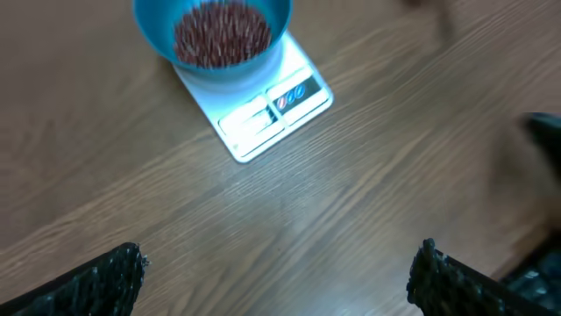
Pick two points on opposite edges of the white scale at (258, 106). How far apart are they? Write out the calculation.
True size ~ 15.4 cm
Opposite edges: (207, 117), (303, 52)
Size in pixels = sqrt((303 - 207)**2 + (117 - 52)**2) = 116 px
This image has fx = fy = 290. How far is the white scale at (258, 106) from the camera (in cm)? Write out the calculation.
Distance from the camera = focal length * true size / size in pixels = 290 * 15.4 / 116 = 38.5 cm
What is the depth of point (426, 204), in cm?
37.6
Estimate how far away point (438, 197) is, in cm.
37.9
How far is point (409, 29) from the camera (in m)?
0.425
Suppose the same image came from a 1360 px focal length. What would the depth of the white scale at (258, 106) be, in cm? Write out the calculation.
Distance from the camera = focal length * true size / size in pixels = 1360 * 15.4 / 116 = 180.6 cm
